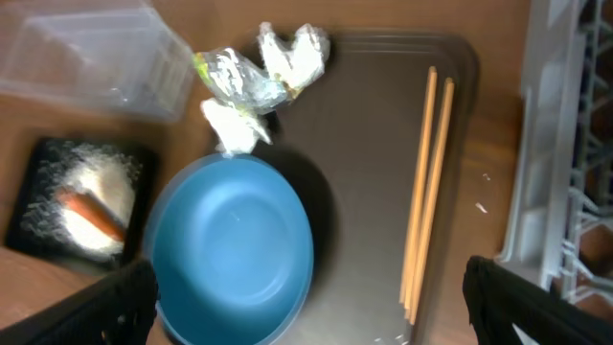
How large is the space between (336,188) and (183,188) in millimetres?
178

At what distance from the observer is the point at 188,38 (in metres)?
0.474

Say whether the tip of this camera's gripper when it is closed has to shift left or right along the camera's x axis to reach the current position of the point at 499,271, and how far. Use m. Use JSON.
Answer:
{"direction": "right", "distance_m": 0.051}

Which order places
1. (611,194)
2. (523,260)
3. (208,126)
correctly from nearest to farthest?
(523,260) < (611,194) < (208,126)

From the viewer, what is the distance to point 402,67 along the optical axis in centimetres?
34.3

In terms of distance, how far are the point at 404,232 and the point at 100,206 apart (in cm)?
42.3

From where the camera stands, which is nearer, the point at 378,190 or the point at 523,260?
the point at 523,260

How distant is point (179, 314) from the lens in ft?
1.110

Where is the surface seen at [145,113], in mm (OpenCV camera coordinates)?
(-235, -85, 458)

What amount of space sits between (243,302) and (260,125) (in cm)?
20.1

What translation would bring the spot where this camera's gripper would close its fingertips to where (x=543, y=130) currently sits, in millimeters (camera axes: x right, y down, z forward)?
(179, -65, 135)

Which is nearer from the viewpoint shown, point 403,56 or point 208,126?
point 403,56

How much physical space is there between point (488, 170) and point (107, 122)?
53.6 centimetres

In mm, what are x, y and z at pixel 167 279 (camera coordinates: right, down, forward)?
(-158, 125, 357)

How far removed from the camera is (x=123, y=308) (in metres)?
0.079

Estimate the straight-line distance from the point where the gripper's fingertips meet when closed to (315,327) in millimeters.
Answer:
257

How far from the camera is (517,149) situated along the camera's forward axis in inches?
11.37

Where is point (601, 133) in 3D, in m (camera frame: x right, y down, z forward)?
(0.256, -0.032, 0.264)

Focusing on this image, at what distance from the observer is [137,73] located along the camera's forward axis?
36.4 centimetres

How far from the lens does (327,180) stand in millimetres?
347

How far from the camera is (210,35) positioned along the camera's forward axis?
459 mm

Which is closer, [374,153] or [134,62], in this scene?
[374,153]

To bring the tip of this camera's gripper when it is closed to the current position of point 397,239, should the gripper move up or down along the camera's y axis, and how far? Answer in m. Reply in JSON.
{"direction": "down", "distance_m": 0.033}

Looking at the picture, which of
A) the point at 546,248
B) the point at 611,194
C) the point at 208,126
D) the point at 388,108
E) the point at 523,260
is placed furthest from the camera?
the point at 208,126

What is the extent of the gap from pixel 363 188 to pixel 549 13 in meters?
0.225

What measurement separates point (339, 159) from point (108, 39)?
1.463ft

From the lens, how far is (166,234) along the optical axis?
365 millimetres
